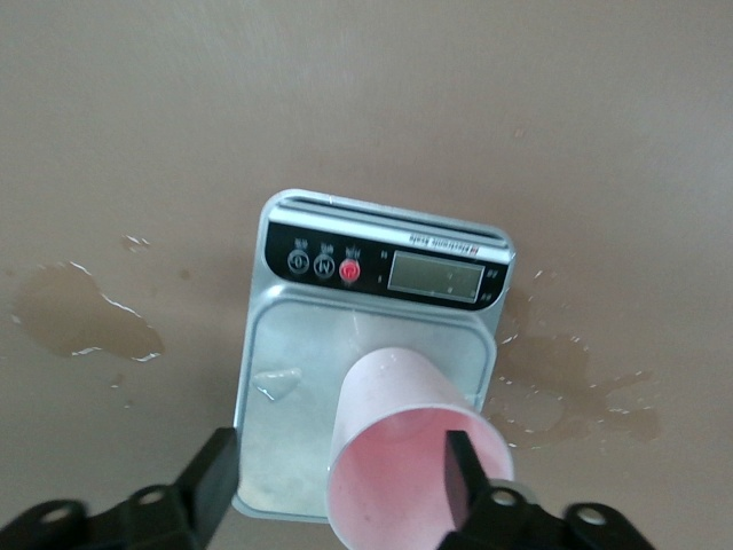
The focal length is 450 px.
Straight-line distance, the spot at pixel x=418, y=534 to the scale seen at x=296, y=395: 10.3 cm.
Straight-line distance, the cup seen at x=391, y=402 to the spot at pixel x=359, y=237: 10.1 cm.
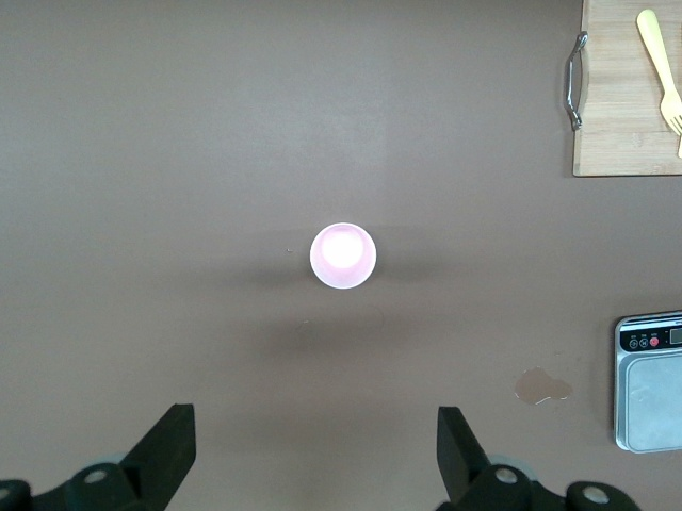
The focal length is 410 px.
Straight-line distance, the cup seen at x=344, y=256 to the spot at pixel x=136, y=432: 39.6 cm.
Straight-line distance, the spot at pixel x=206, y=367 to the spot at pixel x=223, y=324: 6.9 cm.
